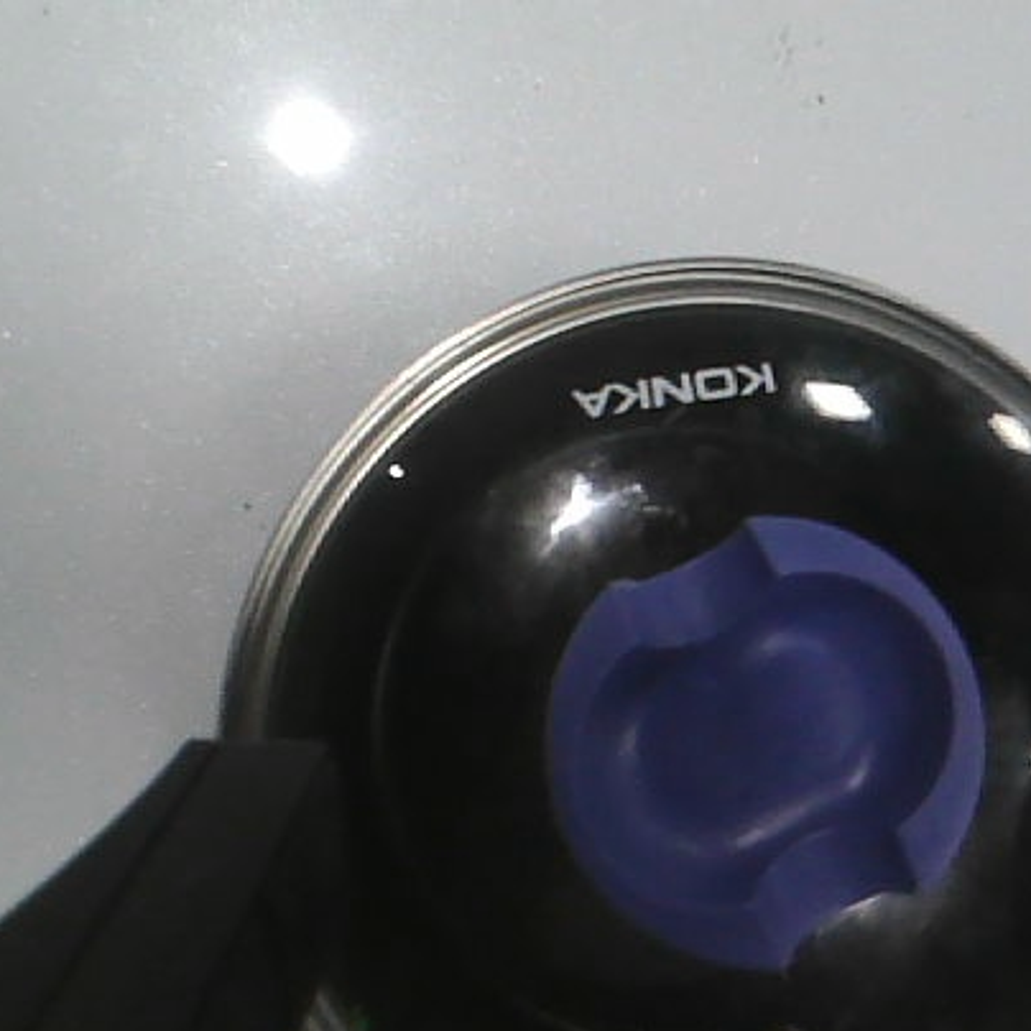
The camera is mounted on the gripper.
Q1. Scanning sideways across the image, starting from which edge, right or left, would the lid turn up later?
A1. left

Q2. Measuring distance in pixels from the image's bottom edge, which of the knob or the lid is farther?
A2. the lid

